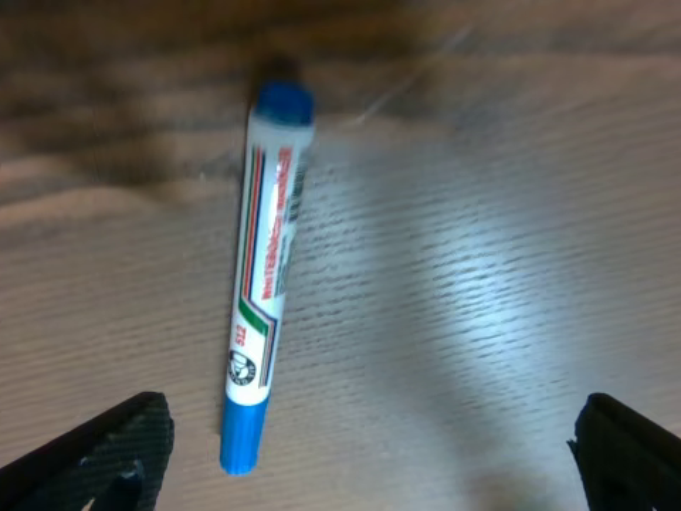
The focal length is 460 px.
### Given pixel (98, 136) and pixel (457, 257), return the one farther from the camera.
Pixel (457, 257)

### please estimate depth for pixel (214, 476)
0.193 metres

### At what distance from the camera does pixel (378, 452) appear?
0.193 metres

